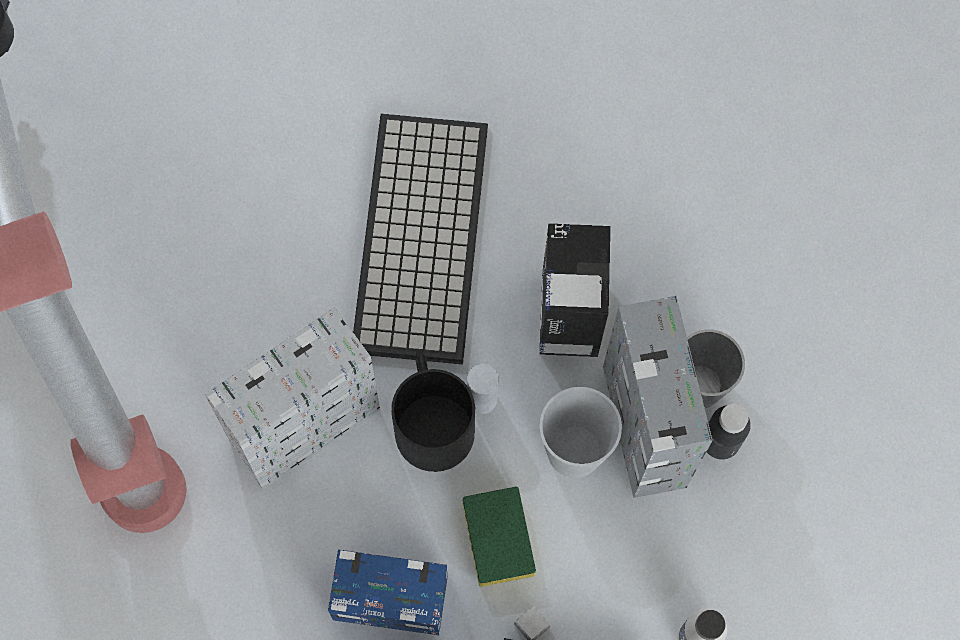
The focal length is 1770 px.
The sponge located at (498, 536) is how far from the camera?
roughly 2.0 m
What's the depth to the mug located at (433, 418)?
roughly 2.0 m
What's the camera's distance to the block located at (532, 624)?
roughly 1.9 m
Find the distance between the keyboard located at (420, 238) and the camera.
roughly 2.1 m
